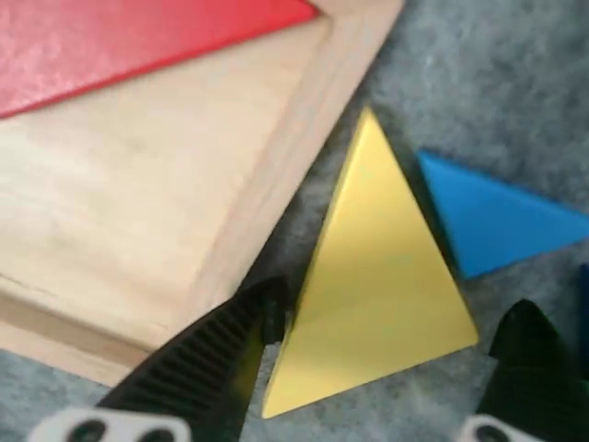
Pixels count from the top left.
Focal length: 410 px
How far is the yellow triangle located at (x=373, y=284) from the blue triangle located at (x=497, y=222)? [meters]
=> ~0.033 meters
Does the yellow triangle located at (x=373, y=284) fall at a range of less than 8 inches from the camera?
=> yes
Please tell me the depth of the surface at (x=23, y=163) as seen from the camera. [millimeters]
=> ~99 millimeters
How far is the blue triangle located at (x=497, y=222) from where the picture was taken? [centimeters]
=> ~9.8 centimeters
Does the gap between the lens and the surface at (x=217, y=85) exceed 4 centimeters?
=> yes
